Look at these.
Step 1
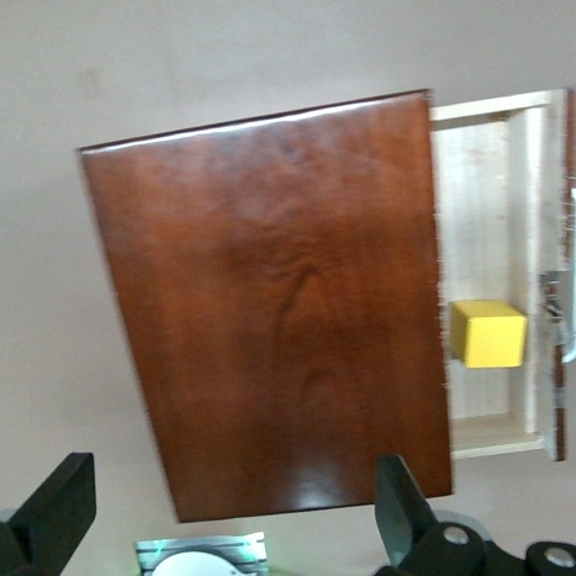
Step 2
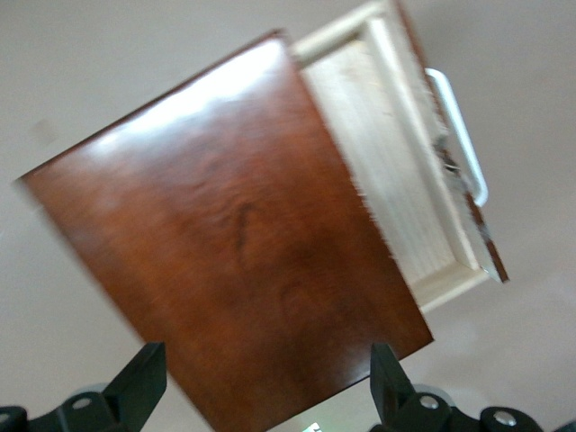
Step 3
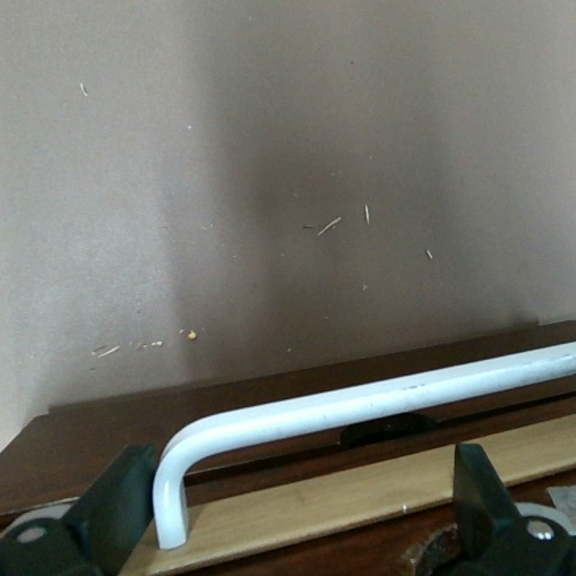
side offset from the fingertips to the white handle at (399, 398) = 2.9 centimeters to the right
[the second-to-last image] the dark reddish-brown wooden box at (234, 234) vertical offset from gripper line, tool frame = 3.5 centimeters up
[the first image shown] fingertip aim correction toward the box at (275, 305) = 1.7 centimeters to the right, 2.8 centimeters up
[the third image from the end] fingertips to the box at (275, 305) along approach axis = 21.8 centimeters
